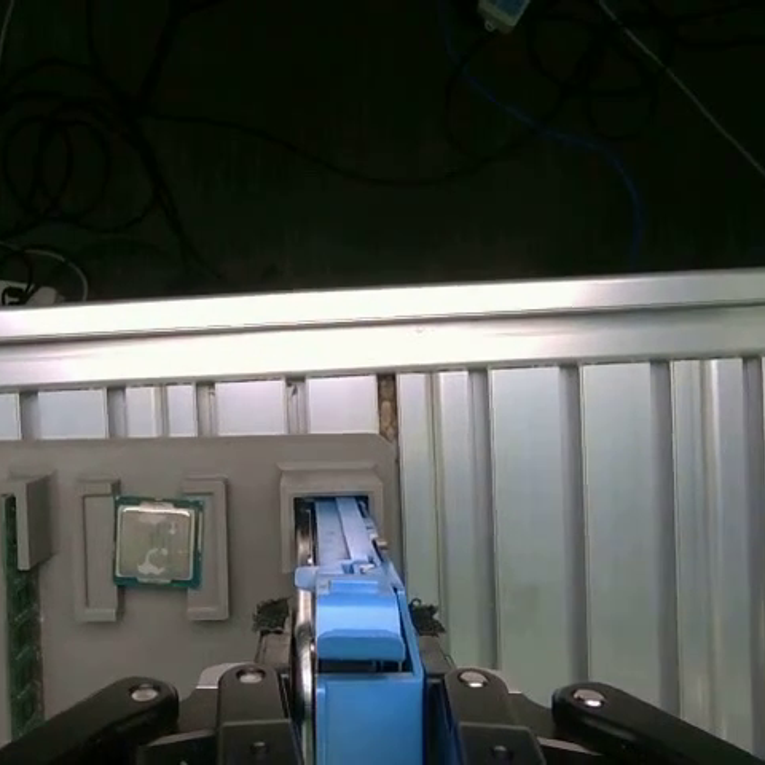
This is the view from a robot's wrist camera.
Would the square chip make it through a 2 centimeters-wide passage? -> no
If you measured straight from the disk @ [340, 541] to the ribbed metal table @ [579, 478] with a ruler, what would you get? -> About 14.6 centimeters.
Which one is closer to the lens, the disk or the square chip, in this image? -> The disk, by the look of it.
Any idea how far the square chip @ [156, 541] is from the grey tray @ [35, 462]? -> About 6.4 centimeters, straight-line.
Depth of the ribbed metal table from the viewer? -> I'd say 27.5 centimeters.
